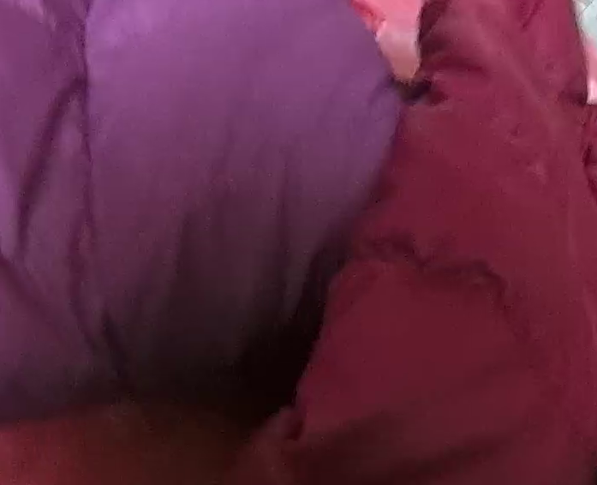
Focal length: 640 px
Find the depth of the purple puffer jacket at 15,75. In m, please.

Roughly 0.116 meters.

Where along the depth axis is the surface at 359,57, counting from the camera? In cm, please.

About 14.3 centimeters from the camera.

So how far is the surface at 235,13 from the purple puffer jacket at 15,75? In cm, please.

I get 5.4 centimeters.

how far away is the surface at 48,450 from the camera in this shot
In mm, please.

It's roughly 123 millimeters from the lens.

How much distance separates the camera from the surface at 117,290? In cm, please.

11.3 centimeters or so.

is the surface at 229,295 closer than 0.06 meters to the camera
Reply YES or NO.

NO

